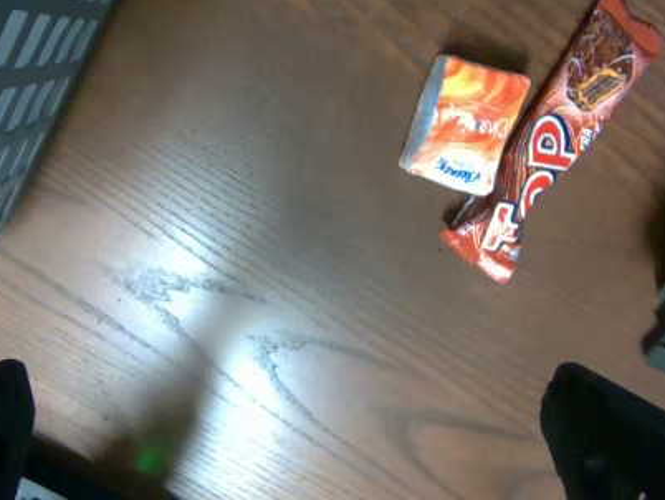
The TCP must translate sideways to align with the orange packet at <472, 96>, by 109 mm right.
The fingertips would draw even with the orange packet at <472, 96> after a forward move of 234 mm.
